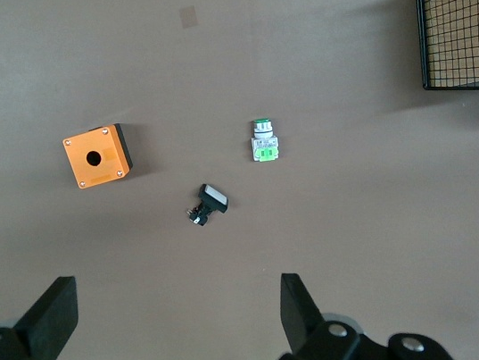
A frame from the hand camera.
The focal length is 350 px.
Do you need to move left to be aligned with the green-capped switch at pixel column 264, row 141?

no

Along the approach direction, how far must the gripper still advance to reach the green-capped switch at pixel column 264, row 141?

36.9 cm

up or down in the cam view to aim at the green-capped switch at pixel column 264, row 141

up

